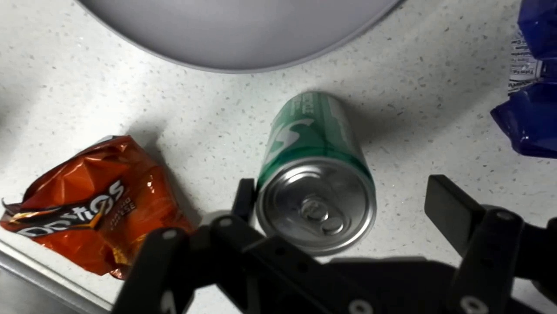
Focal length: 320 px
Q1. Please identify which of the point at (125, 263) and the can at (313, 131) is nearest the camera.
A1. the can at (313, 131)

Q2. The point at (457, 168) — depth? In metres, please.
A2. 0.240 m

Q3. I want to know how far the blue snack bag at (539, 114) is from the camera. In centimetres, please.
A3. 17.1 cm

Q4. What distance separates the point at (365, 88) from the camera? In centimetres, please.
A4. 22.1 cm

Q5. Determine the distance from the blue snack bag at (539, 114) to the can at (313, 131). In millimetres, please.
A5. 125 mm

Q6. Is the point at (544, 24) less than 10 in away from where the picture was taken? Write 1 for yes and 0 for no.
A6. 1

